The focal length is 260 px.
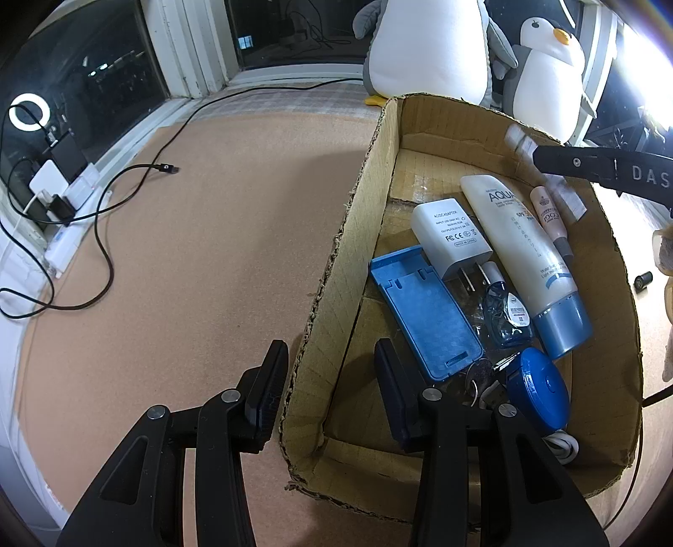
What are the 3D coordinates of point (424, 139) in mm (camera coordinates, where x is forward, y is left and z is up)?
(207, -86, 131)

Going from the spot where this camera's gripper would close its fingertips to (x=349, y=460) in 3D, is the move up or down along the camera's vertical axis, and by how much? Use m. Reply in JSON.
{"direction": "down", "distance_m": 0.050}

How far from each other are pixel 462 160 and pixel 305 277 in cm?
18.6

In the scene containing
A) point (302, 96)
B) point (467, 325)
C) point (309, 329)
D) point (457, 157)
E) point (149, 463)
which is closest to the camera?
point (149, 463)

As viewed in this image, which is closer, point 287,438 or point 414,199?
point 287,438

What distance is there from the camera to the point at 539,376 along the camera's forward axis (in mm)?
88

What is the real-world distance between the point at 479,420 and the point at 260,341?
118 millimetres

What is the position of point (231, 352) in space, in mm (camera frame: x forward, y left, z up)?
(139, 59, -43)

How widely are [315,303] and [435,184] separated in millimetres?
160

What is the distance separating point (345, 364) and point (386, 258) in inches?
2.51

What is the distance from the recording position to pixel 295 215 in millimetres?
187

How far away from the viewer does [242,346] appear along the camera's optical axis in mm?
141

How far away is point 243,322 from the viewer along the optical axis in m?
0.148

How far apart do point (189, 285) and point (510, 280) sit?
21.4 centimetres

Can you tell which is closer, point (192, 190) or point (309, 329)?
point (309, 329)

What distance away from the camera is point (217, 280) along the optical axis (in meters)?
0.163

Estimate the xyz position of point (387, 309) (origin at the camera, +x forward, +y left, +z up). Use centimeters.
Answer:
(14.1, -3.0, -1.7)

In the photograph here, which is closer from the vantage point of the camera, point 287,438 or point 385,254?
point 287,438

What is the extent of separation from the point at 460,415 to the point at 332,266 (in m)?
0.065

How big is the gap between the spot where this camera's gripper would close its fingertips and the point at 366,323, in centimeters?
2.3

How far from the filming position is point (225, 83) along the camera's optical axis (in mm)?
386

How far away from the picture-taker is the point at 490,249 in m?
0.132

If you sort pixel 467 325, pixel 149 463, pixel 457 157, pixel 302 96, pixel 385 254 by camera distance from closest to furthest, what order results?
pixel 149 463, pixel 467 325, pixel 385 254, pixel 457 157, pixel 302 96

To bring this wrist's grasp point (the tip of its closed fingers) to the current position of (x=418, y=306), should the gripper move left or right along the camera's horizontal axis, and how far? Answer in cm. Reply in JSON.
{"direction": "right", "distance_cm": 4.6}

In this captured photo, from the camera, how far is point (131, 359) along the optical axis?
13.6 cm

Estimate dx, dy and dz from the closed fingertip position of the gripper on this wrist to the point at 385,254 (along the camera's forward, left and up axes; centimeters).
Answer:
(3.1, -3.3, 5.1)

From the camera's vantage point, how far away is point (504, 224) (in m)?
0.135
